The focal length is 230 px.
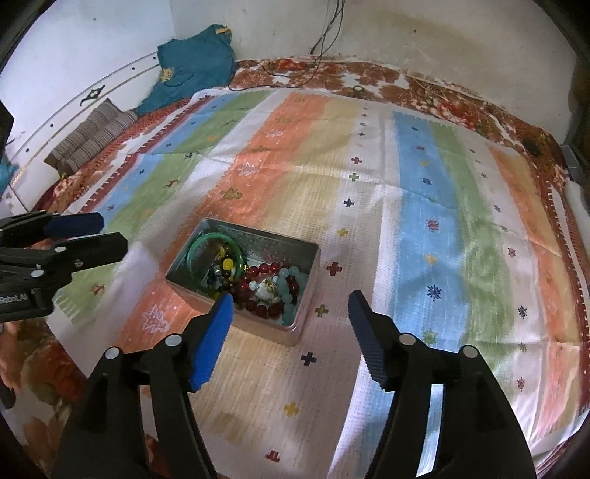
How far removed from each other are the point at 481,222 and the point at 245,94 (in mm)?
750

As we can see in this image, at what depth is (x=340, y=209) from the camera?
0.332 metres

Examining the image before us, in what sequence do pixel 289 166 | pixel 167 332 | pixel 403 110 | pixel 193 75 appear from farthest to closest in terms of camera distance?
pixel 193 75, pixel 403 110, pixel 289 166, pixel 167 332

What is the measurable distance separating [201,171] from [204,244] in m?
0.213

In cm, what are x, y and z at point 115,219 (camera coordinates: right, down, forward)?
(-34.4, -4.1, 33.6)

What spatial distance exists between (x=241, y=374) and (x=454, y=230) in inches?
14.18

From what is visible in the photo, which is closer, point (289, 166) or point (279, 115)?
point (289, 166)

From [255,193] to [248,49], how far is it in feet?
3.176

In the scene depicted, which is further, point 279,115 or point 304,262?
point 279,115

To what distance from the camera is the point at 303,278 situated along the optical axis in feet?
0.853

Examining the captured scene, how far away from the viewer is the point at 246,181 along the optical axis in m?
0.379

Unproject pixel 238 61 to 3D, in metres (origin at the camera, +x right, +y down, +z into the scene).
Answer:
(-0.274, -0.881, 0.827)

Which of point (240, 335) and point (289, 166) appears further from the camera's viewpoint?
point (289, 166)

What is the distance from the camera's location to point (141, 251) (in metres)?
0.289

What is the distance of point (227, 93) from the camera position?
672mm

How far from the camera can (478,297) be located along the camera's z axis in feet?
0.767

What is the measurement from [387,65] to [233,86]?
2.063ft

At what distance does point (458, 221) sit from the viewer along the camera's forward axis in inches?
12.12

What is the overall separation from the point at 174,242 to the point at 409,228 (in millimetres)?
344

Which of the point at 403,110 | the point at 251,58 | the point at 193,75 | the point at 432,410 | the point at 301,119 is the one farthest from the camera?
the point at 251,58

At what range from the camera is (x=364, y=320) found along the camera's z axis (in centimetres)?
9.3

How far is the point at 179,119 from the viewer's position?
582 mm

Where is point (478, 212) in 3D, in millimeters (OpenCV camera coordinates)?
(348, -55, 322)
